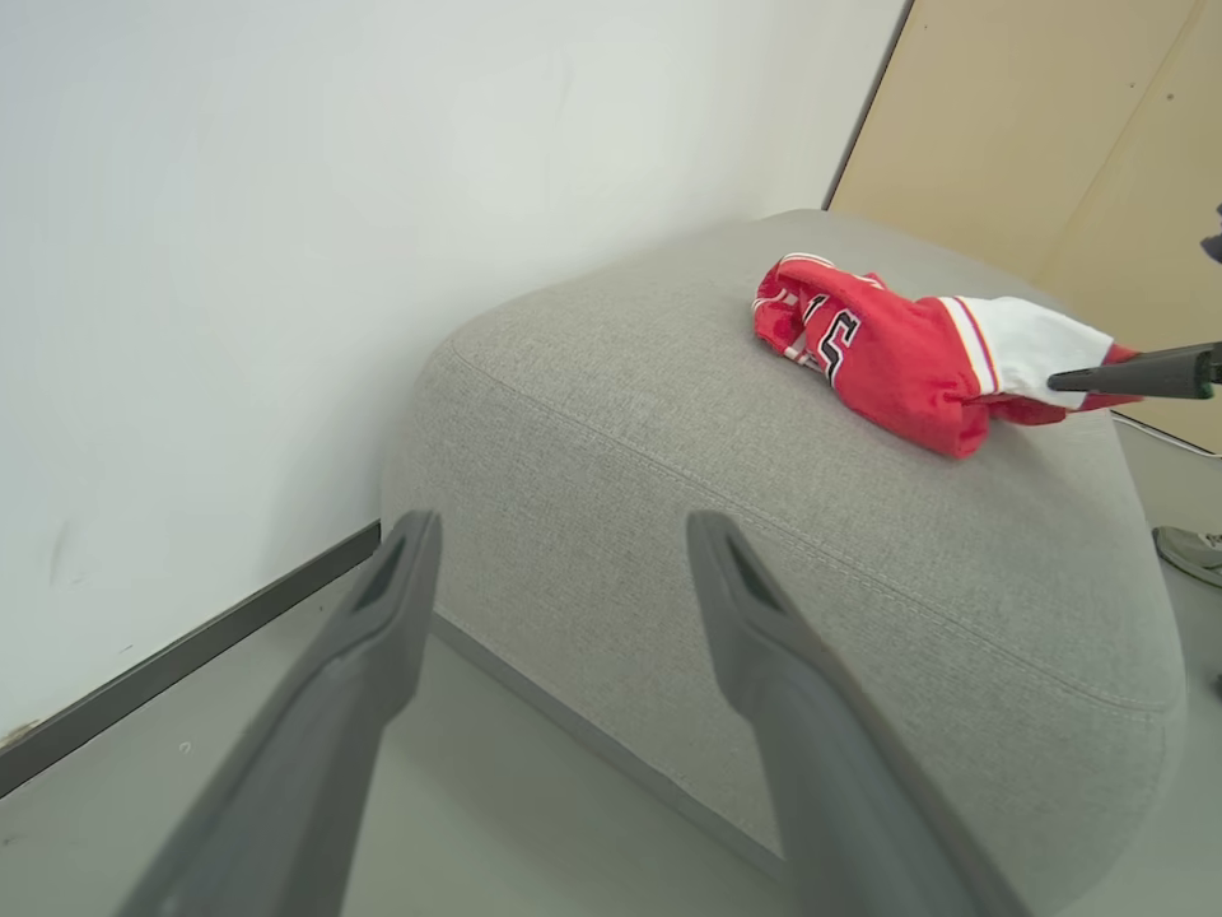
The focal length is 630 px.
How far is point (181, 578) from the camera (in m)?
0.525
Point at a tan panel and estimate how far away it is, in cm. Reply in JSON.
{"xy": [1097, 126], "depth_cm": 143.2}
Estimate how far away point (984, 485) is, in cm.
40.1
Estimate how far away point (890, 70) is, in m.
1.542
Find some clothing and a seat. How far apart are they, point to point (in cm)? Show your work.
Clothing: pixel (895, 357), depth ≈ 41.3 cm
Seat: pixel (718, 446), depth ≈ 39.9 cm
Difference in the image plane ≈ 13.6 cm
Depth difference = 41.3 - 39.9 = 1.4 cm
Distance = √(difference in the image plane² + depth difference²) = √(13.6² + 1.4²) = 13.7 cm
